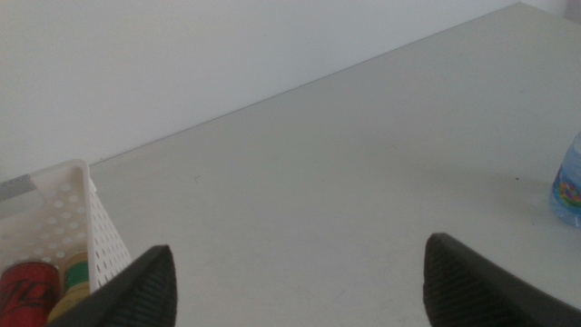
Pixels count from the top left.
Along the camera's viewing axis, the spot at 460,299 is ten centimetres out.
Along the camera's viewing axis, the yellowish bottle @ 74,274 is forty-one centimetres out.
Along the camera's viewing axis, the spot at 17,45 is forty-eight centimetres out.
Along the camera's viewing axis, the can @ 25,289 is thirty-nine centimetres out.
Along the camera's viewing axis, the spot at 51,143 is fifty-seven centimetres out.
